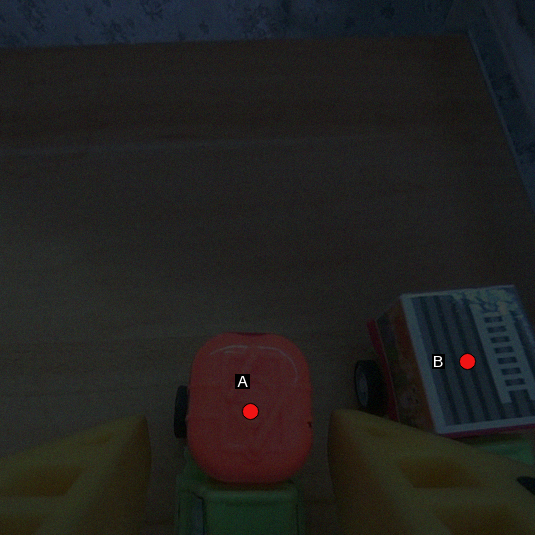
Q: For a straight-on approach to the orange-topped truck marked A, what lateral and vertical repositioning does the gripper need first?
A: 0.2 cm right / 1.1 cm up
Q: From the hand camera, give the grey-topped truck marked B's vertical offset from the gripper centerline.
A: 1.8 cm up
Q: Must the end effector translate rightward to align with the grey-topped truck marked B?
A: yes
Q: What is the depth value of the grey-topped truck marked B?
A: 8.7 cm
